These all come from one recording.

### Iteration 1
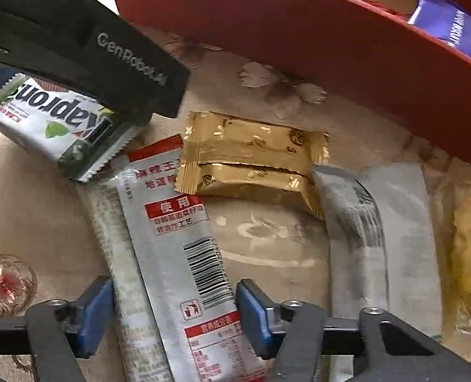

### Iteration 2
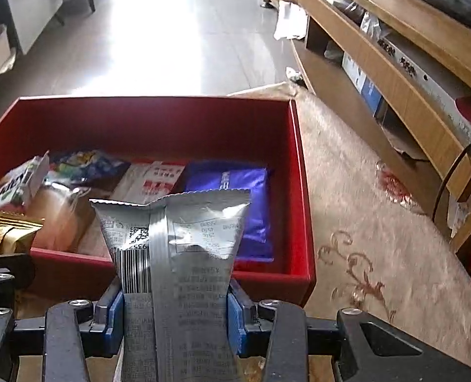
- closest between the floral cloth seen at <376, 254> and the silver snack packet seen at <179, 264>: the silver snack packet
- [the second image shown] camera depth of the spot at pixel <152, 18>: 140.1 cm
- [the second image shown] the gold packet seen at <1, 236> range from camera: 16.0 cm
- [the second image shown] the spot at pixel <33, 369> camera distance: 20.8 cm
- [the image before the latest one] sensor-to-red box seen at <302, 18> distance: 17.4 cm
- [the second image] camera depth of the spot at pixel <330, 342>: 8.6 cm
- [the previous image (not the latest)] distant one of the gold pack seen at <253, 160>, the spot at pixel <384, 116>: the spot at pixel <384, 116>
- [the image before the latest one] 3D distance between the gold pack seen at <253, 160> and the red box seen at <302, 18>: 8.0 cm
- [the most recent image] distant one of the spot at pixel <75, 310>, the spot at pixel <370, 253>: the spot at pixel <370, 253>
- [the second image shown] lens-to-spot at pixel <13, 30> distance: 85.4 cm
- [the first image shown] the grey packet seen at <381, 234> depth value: 15.4 cm
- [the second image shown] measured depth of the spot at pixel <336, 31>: 64.9 cm
